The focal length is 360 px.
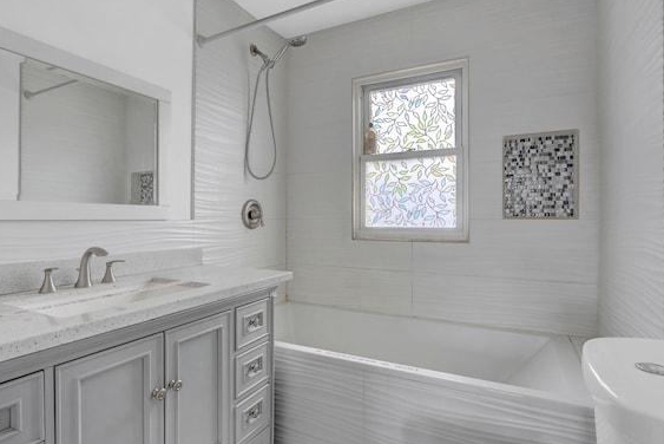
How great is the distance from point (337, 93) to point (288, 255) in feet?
4.18

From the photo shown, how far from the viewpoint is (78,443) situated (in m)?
0.90

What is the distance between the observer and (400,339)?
234cm

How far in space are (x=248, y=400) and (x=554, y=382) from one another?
1289 mm

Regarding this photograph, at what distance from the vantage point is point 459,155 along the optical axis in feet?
7.52

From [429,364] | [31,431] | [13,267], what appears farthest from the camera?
[429,364]

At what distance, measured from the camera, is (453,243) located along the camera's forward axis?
2.29m

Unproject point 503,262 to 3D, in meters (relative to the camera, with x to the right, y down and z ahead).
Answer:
(1.03, 0.24, 2.16)

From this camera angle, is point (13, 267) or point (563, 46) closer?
point (13, 267)

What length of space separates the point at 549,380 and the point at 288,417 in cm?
120

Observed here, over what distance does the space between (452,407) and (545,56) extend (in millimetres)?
1932

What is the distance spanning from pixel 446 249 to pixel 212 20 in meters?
2.00

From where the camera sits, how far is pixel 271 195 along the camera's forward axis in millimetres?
2657

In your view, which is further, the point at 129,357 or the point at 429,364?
the point at 429,364

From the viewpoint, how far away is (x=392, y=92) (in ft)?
8.32

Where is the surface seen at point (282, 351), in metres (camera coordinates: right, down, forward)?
(-0.24, 0.62, 1.75)

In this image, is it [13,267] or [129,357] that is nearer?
[129,357]

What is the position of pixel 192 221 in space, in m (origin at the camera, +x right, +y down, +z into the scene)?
(-0.77, 0.00, 2.00)

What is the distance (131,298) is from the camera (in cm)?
140

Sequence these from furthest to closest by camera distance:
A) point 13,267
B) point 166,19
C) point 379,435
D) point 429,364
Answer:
point 429,364 → point 166,19 → point 379,435 → point 13,267

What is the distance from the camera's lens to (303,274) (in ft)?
9.06

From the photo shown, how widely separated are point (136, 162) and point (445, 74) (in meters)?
1.92

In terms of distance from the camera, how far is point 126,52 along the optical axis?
1.64 meters
